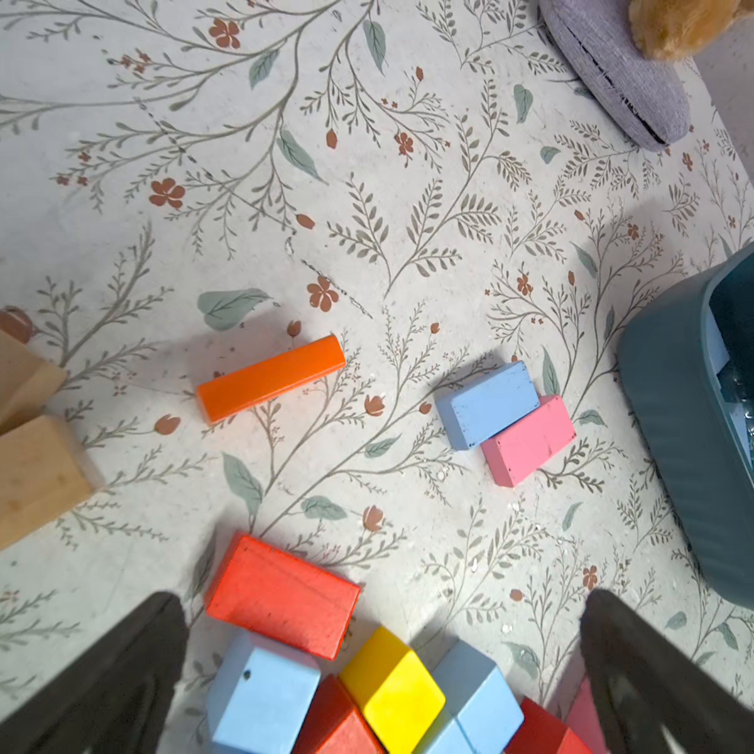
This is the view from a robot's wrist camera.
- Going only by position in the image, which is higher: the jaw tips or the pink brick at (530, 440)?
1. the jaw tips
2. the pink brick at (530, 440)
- 2
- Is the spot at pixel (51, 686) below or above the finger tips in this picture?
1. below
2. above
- 1
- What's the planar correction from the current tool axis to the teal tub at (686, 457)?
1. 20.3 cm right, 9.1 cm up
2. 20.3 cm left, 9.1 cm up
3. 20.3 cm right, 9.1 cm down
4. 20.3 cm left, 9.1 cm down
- 3
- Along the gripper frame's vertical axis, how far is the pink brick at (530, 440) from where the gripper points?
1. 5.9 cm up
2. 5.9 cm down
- 2
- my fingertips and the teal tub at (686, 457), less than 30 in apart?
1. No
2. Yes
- 2
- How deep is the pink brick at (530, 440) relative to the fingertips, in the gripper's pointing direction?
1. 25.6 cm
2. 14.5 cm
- 2
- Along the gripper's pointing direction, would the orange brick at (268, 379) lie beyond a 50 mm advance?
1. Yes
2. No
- 1
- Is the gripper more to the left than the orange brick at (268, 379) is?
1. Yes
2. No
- 2
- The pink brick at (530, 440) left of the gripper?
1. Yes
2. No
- 2
